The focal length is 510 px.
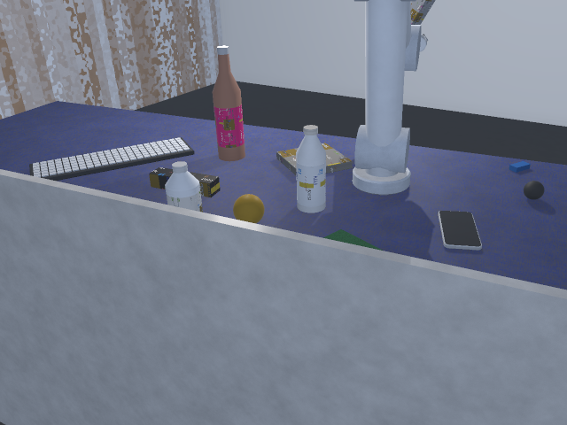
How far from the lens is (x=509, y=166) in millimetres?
1303

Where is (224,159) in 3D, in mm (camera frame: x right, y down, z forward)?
(-164, -147, 1421)

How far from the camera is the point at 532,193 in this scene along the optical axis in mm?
1133

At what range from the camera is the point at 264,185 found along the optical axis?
4.165 feet

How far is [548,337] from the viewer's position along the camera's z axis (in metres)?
0.648

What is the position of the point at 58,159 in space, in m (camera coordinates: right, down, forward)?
(-0.627, -0.147, 1.425)

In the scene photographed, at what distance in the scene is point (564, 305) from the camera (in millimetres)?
619

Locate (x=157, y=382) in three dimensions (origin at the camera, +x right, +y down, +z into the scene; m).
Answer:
(-0.272, 0.367, 1.099)

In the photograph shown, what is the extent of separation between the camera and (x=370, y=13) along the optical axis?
3.209 feet

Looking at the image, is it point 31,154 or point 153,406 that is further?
point 31,154

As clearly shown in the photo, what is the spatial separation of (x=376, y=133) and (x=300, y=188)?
213 millimetres

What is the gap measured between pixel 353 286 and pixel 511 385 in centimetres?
25.2

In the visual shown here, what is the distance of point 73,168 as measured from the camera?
1.363m

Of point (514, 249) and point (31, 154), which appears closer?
point (514, 249)

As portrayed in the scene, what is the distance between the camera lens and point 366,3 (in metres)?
0.978

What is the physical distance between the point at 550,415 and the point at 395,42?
0.699 metres

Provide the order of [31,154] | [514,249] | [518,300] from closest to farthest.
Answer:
[518,300], [514,249], [31,154]

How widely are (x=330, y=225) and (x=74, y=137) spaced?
3.246 feet

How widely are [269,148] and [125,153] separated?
0.413m

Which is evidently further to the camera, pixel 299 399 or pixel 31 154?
pixel 31 154

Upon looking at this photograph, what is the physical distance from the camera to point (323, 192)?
112.5 cm

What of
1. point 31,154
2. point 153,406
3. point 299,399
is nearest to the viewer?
point 299,399

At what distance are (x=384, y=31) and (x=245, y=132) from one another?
727mm
